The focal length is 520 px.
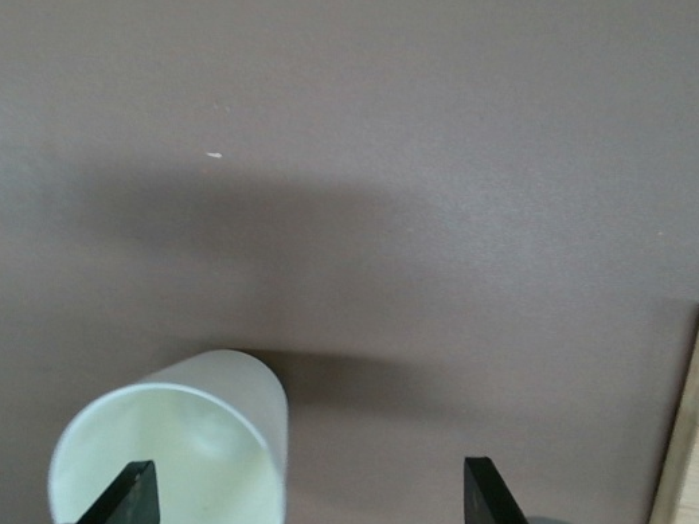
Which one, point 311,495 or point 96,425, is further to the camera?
point 311,495

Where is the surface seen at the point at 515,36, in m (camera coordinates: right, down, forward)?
(0.071, -0.096, 0.224)

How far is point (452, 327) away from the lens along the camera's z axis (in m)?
0.235

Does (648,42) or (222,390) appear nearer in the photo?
(222,390)

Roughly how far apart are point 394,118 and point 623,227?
11.1cm

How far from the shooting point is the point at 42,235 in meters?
0.236

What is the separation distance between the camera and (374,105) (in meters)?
0.228

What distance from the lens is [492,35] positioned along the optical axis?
0.736 ft

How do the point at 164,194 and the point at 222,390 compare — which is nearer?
the point at 222,390

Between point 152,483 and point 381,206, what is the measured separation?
14.2 centimetres

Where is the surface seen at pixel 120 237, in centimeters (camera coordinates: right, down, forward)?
(-10.4, -1.1, 23.5)

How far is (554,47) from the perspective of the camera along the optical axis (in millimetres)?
224

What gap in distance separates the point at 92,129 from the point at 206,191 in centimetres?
5.8

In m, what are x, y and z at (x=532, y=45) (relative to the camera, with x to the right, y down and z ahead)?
(0.078, -0.093, 0.224)

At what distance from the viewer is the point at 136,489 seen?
13.2 cm

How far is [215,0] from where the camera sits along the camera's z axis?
226mm

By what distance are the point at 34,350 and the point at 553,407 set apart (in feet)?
0.799

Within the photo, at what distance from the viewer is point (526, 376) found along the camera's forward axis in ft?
0.774

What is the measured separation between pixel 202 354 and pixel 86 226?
3.09 inches

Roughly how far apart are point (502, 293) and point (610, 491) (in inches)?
4.25

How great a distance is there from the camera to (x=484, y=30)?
0.736 feet
